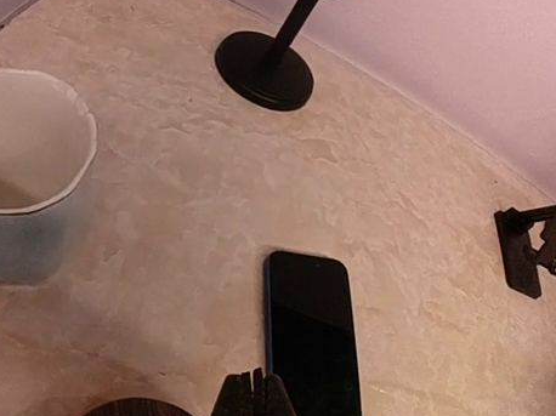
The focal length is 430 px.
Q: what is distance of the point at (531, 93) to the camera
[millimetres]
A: 551mm.
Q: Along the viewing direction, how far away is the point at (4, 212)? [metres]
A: 0.141m.
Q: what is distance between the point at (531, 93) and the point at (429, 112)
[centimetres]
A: 16.5cm.
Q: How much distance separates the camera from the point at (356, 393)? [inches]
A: 11.4in.
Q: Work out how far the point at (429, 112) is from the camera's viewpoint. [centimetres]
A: 61.9cm.
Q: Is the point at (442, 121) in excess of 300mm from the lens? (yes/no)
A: Yes.
